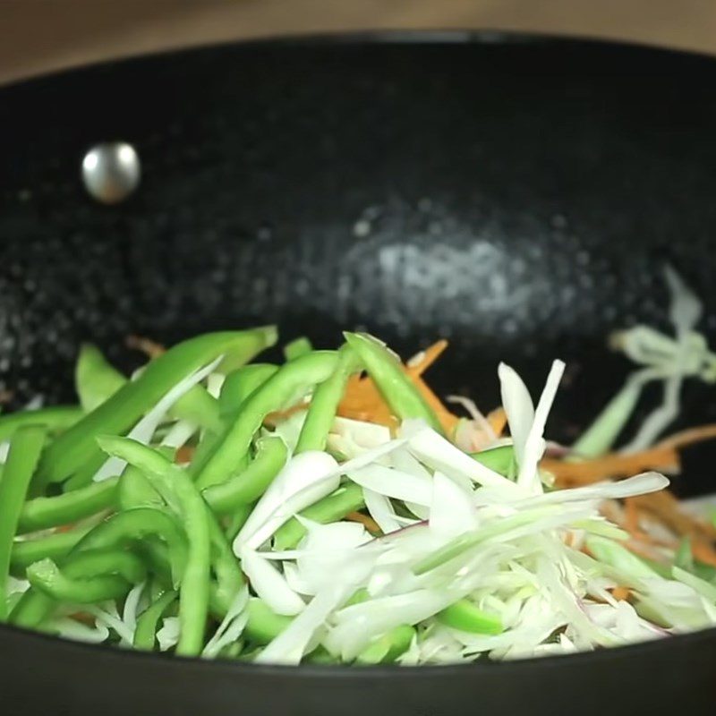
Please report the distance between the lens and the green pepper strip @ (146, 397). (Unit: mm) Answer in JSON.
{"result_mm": 450}
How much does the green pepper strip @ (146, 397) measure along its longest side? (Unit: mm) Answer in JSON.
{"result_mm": 66}
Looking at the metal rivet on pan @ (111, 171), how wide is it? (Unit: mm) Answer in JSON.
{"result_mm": 17}
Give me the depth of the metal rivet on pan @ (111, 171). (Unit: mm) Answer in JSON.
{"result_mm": 554}
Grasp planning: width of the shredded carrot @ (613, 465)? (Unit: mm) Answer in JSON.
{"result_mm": 6}
